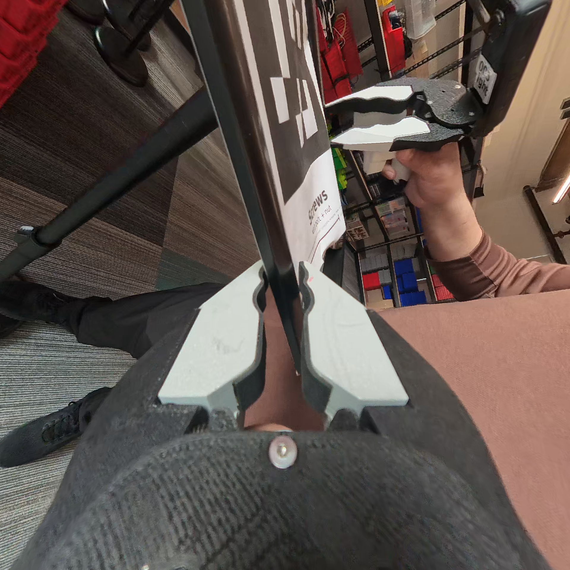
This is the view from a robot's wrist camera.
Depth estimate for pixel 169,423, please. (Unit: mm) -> 58 mm
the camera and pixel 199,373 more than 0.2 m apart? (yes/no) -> no
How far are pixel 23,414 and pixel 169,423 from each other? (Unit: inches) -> 40.1 in
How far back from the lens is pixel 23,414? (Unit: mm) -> 689 mm
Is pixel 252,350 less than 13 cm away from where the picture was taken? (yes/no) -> yes
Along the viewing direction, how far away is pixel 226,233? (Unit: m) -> 1.600 m
